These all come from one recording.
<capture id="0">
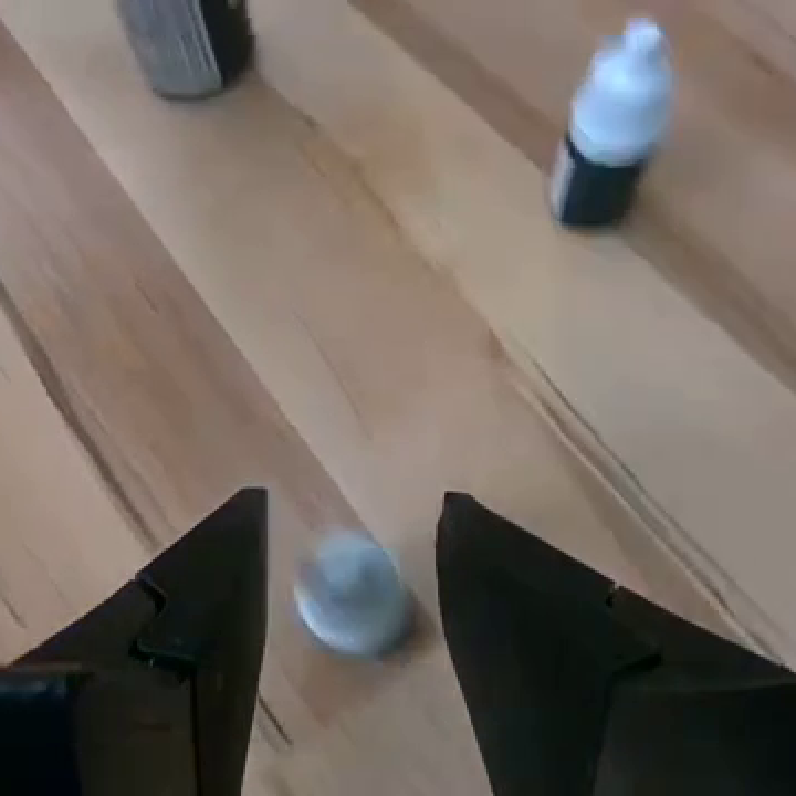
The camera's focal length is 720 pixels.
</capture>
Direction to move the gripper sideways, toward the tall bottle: right.
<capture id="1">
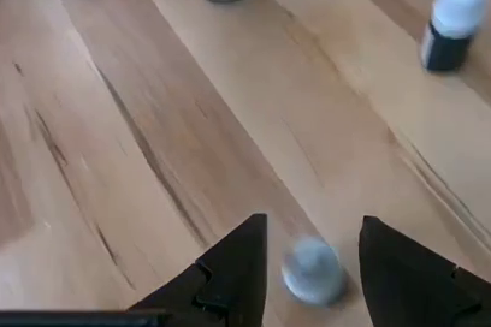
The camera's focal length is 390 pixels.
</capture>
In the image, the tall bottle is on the right.
